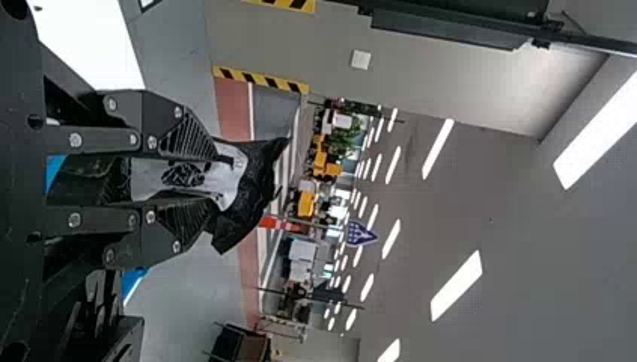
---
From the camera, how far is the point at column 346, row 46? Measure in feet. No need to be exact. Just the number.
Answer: 8
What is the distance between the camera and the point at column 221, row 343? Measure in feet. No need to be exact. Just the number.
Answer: 14
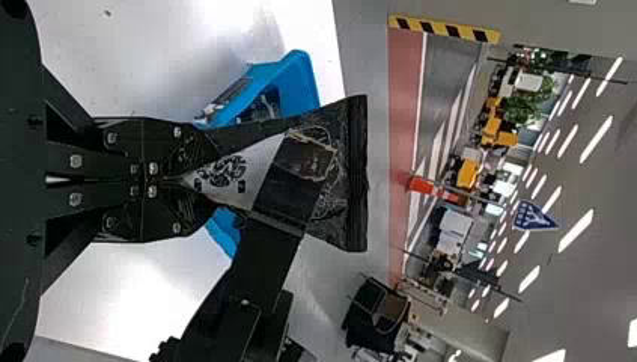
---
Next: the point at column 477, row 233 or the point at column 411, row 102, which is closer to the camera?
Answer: point at column 411, row 102
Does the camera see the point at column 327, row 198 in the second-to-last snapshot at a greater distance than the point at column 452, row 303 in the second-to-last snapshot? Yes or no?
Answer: Yes.
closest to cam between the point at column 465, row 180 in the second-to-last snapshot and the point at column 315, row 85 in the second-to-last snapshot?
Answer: point at column 315, row 85 in the second-to-last snapshot
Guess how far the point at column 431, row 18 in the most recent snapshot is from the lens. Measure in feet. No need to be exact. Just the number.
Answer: 7
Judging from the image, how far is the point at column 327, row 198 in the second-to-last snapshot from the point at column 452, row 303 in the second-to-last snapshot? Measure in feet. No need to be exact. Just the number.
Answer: 20
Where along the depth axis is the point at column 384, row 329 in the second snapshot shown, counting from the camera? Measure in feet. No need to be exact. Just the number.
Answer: 13
